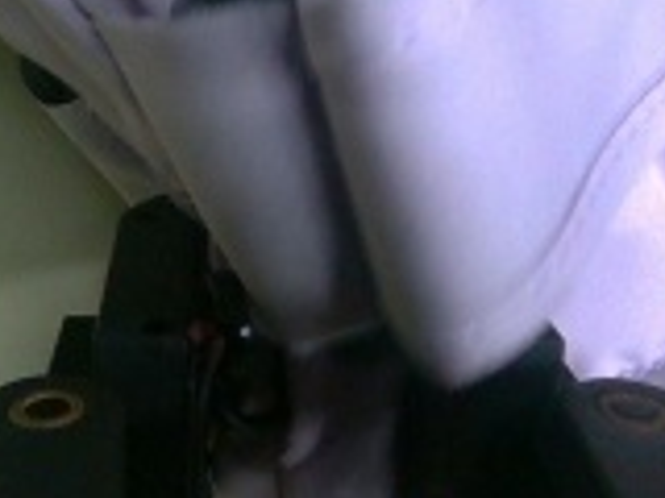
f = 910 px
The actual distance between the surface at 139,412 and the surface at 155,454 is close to four millimetres.
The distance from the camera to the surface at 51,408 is seventy millimetres.
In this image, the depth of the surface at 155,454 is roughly seventy-six millimetres.
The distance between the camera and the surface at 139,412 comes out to seventy-five millimetres.
